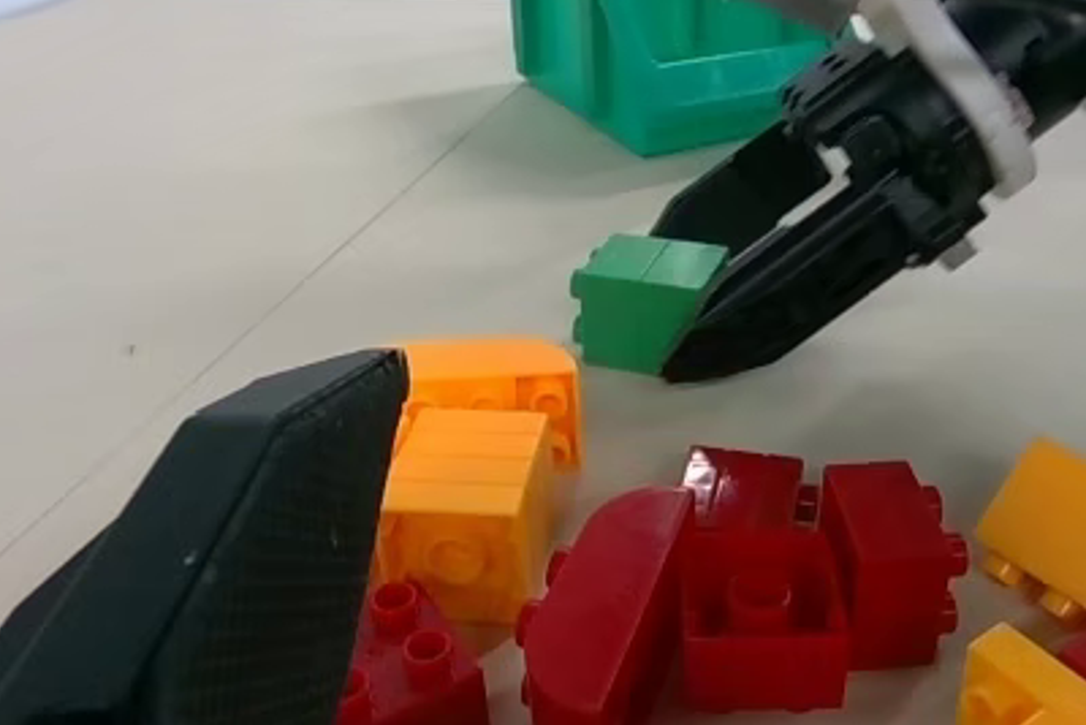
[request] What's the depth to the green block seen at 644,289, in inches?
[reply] 11.3
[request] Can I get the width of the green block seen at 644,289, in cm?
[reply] 3.6
